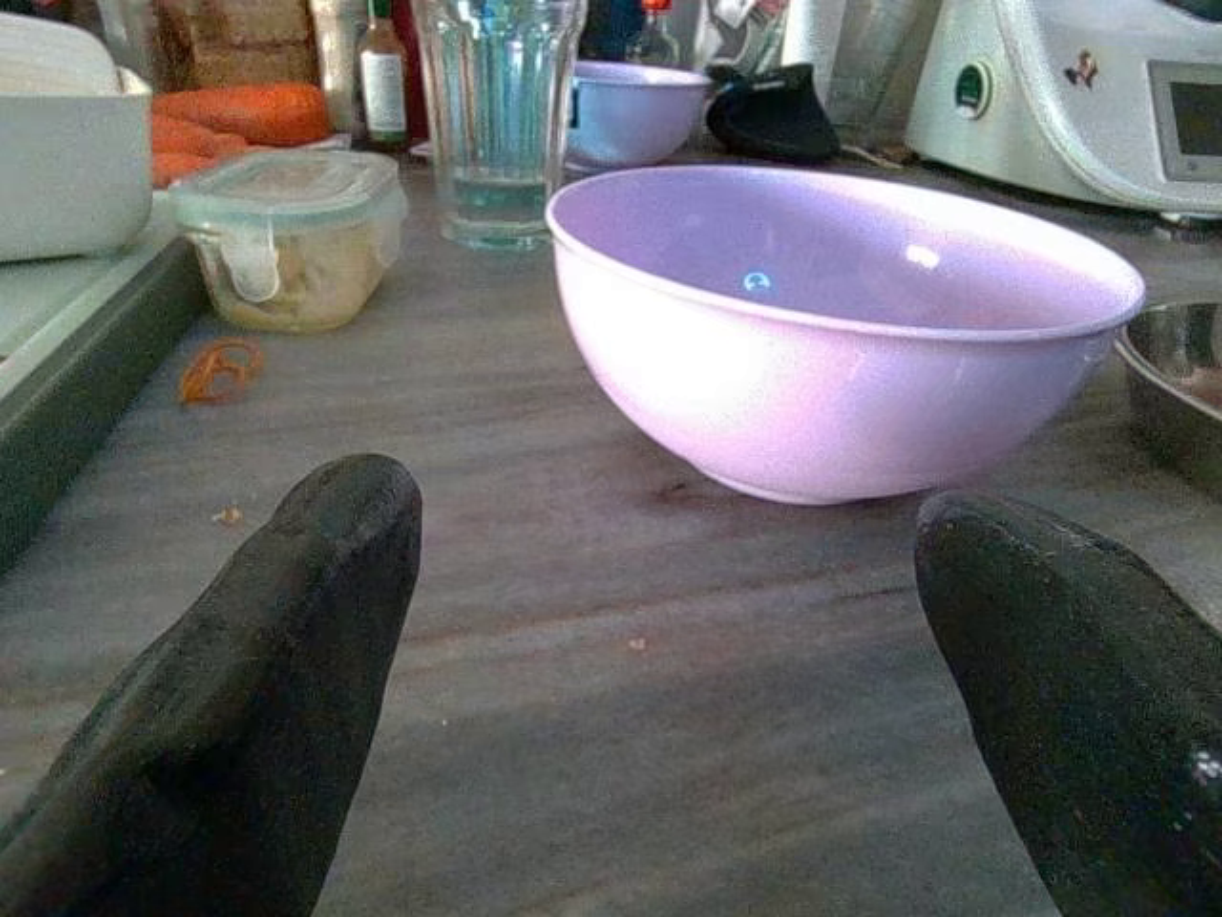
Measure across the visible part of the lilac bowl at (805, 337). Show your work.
Physical span ~ 11.4 cm
Endpoints: (563, 307), (1088, 372)
Span in the image = sqrt((1088 - 563)**2 + (372 - 307)**2) = 529 px
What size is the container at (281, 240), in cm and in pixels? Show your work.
Physical span ~ 6.8 cm
Endpoints: (193, 240), (400, 240)
Span in the image = 400 - 193 = 207 px
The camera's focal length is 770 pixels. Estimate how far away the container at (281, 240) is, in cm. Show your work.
Distance = focal length * physical span / span in the image = 770 * 6.8 / 207 = 25.3 cm
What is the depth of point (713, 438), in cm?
17.0
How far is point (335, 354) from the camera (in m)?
0.258
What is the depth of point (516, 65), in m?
0.328
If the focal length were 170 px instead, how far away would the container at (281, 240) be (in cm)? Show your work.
Distance = focal length * physical span / span in the image = 170 * 6.8 / 207 = 5.6 cm
